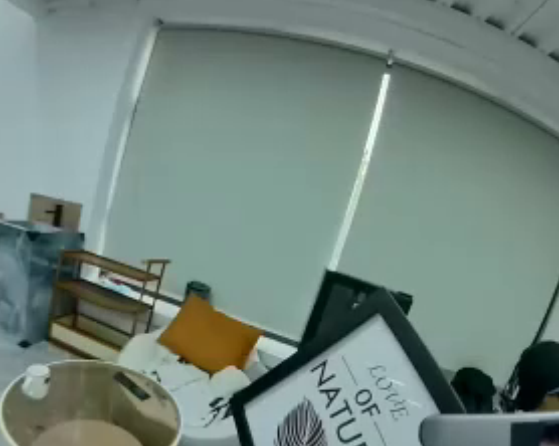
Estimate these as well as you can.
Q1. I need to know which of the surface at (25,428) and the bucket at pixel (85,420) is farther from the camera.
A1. the bucket at pixel (85,420)

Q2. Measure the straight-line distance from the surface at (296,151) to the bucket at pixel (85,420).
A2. 196 cm

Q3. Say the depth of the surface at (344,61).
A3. 215 cm

